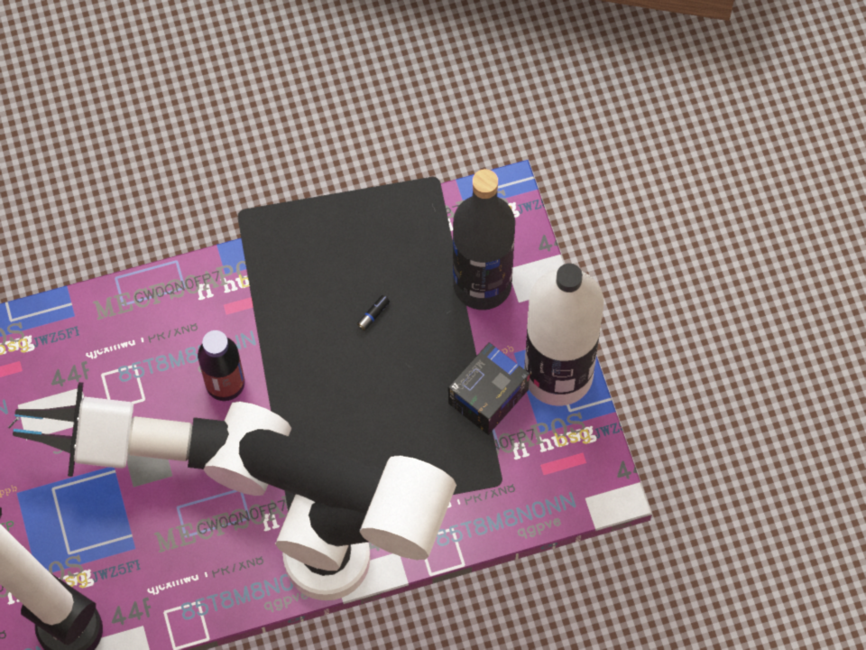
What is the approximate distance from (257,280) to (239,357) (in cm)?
16.1

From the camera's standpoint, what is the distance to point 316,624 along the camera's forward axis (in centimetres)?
365.9

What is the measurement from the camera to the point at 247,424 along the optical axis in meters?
2.878

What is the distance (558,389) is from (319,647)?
871 millimetres

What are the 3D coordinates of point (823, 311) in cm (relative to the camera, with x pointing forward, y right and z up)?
(384.9, 63.0, 2.1)

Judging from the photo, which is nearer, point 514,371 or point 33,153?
point 514,371

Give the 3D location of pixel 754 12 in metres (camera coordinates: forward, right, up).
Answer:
(4.060, 0.548, 0.532)

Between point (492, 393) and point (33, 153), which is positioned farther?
point (33, 153)

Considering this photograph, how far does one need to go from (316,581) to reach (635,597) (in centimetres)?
91.4

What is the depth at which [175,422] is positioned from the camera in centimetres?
289.1

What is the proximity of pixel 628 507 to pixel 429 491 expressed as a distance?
443mm

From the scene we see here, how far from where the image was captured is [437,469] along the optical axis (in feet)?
8.515

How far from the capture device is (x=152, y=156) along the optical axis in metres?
3.965

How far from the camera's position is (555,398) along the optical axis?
117.41 inches

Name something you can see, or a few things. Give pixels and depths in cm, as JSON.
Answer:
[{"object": "box", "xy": [488, 388], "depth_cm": 295.1}, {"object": "bottle", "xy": [563, 335], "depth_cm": 278.9}]

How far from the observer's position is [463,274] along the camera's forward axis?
2.974 meters

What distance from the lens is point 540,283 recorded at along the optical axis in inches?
110.14

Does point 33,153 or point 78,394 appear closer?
point 78,394
